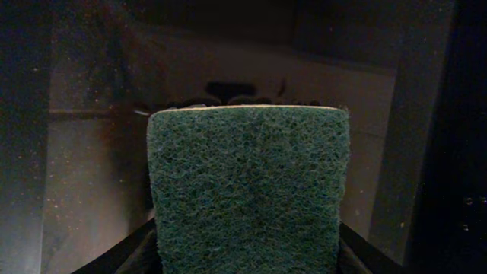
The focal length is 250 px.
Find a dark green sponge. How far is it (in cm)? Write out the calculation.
Position in the image: (247, 160)
Endpoints: (152, 189), (343, 189)
Size in pixels = 343 - 152 = 191 px
Physical size: about 5.3 cm
Depth = focal length * physical size / size in pixels = 250 * 5.3 / 191 = 6.9 cm
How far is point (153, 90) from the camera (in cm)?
9.4
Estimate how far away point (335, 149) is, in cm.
6.6
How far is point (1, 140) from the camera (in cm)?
8.9
